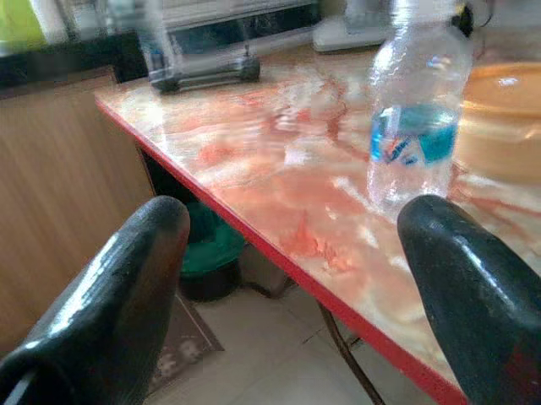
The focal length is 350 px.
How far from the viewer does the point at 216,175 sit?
1.084 feet

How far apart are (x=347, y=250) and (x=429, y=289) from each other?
5.23 inches

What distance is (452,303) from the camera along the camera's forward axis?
7.2 centimetres

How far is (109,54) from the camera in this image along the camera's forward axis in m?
0.958

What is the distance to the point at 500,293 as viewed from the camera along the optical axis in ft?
0.199

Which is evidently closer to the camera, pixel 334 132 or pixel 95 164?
pixel 334 132

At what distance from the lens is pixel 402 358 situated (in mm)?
152

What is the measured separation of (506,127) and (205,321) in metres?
1.080

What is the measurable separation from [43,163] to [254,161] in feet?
2.902

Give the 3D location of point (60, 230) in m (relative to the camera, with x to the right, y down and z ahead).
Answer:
(-0.669, 0.105, 1.074)

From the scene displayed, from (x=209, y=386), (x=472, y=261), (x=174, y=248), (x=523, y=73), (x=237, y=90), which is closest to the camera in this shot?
(x=472, y=261)

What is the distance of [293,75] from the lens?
2.174 feet

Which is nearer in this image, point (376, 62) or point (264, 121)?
point (376, 62)

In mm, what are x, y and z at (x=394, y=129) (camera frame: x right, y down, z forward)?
(71, -40, 201)

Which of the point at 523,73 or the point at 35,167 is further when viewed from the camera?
the point at 35,167

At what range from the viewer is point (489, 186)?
256 mm

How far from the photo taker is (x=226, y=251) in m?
1.035

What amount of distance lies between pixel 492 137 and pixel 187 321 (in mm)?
1101

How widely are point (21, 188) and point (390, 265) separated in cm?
109.0

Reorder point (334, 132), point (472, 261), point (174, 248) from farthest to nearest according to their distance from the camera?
point (334, 132) → point (174, 248) → point (472, 261)

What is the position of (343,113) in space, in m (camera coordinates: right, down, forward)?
(0.090, -0.107, 0.434)

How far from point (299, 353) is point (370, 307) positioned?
89.3 cm

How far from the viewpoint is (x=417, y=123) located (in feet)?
0.637
